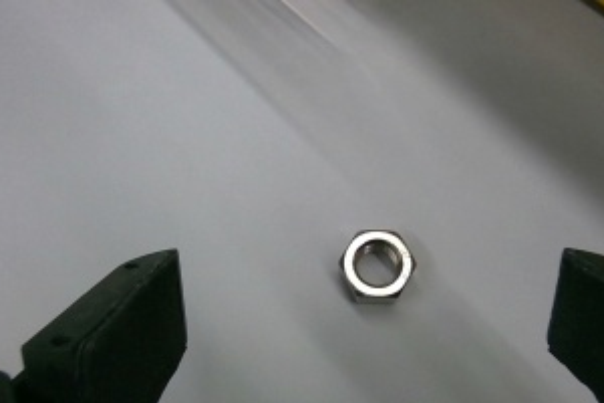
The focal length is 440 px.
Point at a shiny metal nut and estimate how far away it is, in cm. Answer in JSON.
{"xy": [379, 242], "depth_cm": 13.6}
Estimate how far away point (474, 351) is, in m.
0.133
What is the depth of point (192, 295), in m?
0.143
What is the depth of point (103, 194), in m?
0.156
